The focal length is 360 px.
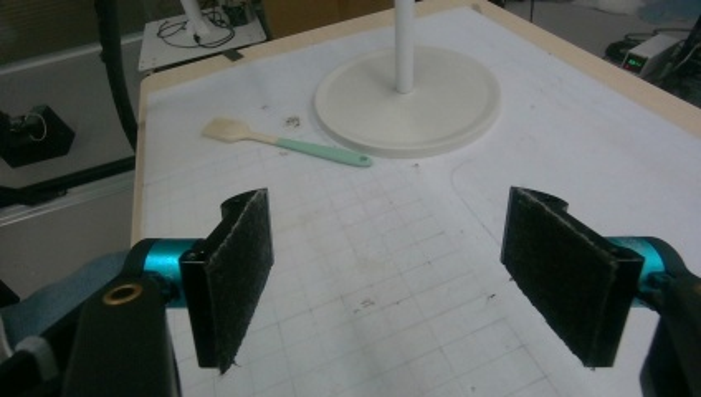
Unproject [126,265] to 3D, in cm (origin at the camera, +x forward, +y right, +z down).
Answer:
(7.4, -4.7, 1.4)

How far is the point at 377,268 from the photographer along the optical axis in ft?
0.893

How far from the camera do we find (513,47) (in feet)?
1.562

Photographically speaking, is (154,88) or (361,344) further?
(154,88)

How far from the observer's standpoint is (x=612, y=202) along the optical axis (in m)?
0.290

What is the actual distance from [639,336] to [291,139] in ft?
1.074

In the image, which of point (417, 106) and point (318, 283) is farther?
point (417, 106)

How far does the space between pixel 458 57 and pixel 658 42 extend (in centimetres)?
146.2

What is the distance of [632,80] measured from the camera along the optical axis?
411mm

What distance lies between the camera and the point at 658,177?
0.302m

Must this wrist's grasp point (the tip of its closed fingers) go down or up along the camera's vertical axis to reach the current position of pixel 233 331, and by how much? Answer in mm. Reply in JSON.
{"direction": "down", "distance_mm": 23}

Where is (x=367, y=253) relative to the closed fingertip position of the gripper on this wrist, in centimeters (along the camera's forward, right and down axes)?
(17.0, 0.4, 3.8)

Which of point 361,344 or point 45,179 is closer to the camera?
point 361,344

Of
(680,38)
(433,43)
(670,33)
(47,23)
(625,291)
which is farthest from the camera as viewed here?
(47,23)

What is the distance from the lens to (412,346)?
0.230 meters

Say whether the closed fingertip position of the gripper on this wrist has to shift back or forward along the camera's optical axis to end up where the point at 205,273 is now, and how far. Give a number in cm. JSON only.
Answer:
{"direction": "back", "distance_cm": 4.4}

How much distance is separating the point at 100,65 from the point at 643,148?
8.622 feet

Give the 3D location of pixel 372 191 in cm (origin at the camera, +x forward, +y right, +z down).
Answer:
(32.6, 2.0, -0.6)

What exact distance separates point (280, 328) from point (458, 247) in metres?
0.145

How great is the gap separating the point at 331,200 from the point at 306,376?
0.485 ft

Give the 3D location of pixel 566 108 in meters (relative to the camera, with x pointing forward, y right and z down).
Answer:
(0.377, 0.228, -0.094)

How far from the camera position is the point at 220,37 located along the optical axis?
1.983 m

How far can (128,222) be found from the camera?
3.942 ft

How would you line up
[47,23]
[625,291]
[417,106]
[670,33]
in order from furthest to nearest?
[47,23]
[670,33]
[417,106]
[625,291]

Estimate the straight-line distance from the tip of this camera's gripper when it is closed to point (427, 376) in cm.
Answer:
15.2

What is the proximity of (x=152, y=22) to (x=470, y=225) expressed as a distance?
8.689 feet

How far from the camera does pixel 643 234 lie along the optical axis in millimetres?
267
